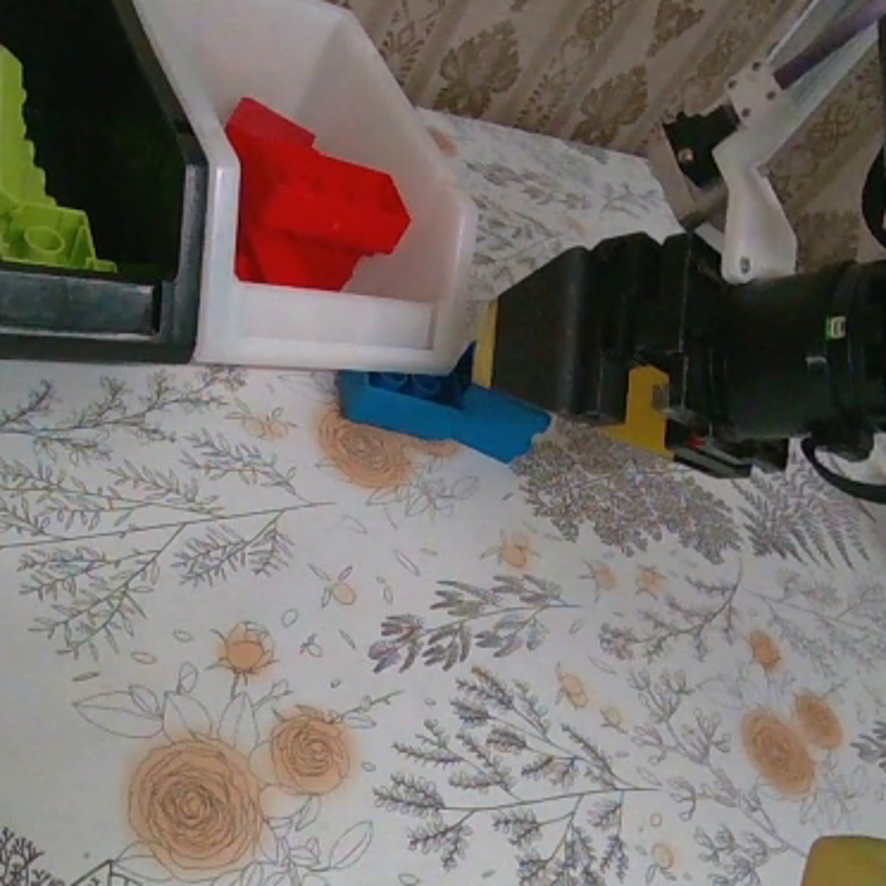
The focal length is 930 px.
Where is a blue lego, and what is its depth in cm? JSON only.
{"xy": [439, 408], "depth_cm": 38.5}
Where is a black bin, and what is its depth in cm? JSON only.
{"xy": [115, 146], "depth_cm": 34.3}
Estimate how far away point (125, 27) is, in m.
0.333
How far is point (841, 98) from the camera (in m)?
0.725
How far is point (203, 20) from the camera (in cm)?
39.9
